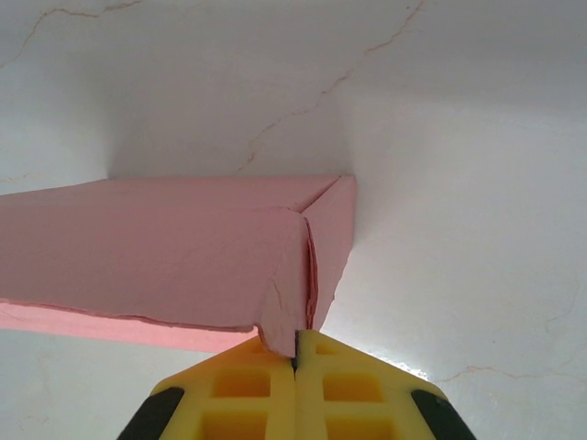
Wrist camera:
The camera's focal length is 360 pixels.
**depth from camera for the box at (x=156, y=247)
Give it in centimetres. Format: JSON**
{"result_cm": 9.5}

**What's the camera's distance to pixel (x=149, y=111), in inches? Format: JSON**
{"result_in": 8.3}

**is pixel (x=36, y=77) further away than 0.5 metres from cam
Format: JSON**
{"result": false}

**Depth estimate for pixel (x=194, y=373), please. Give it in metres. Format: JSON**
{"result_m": 0.068}

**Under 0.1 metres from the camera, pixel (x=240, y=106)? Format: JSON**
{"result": false}

